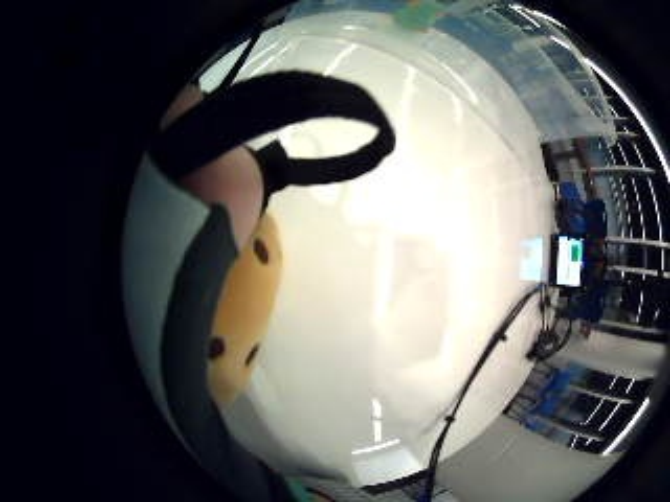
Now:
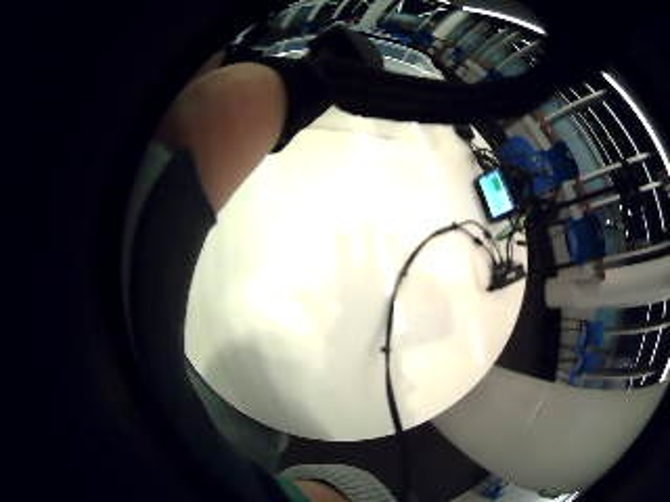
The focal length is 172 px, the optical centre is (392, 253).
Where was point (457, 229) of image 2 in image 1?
[536, 293]
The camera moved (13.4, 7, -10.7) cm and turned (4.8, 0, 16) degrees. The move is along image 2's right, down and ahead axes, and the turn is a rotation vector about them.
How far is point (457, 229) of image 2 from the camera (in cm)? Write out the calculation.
In image 1: (536, 293)
Lens distortion: too large to triangulate
Estimated depth ≈ 34.9 cm
